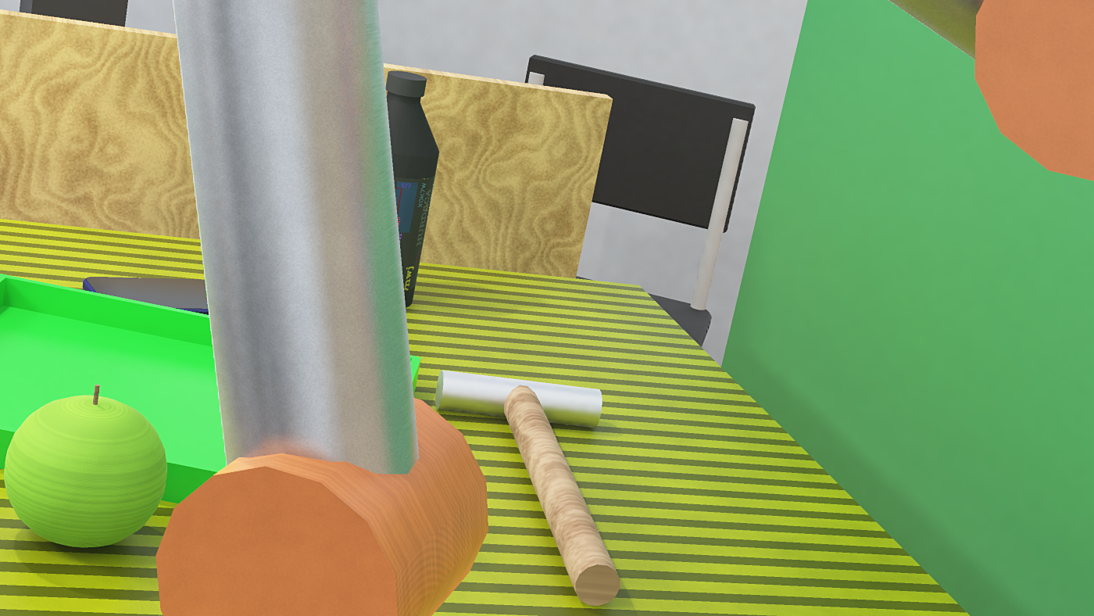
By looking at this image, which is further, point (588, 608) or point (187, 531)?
point (588, 608)

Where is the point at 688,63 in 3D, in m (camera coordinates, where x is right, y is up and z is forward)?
(0.344, 0.595, 4.337)

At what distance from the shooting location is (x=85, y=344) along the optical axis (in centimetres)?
117.9

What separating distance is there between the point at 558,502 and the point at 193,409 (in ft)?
0.803

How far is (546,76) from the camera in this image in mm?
3246

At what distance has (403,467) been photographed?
629mm

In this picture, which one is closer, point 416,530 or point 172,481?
point 416,530

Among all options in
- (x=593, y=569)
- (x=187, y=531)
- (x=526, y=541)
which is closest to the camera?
(x=187, y=531)

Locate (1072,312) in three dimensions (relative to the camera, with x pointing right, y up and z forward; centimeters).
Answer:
(34.0, -0.3, 115.1)

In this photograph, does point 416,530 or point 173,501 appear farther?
point 173,501

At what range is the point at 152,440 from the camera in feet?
2.969

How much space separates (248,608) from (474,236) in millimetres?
1142

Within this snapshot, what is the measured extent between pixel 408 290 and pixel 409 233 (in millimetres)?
49

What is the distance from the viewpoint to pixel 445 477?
2.145ft

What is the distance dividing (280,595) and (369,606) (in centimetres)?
3.2

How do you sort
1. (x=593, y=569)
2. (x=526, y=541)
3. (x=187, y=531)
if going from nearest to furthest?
(x=187, y=531) → (x=593, y=569) → (x=526, y=541)

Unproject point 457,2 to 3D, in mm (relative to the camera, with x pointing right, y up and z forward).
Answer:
(-222, 755, 4407)

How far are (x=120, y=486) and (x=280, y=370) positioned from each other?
1.023ft

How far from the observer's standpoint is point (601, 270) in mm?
4512

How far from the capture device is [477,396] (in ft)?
3.901

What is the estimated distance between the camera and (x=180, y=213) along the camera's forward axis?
1.650 m

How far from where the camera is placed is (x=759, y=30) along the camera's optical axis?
4.284 metres

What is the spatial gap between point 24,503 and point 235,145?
366 mm
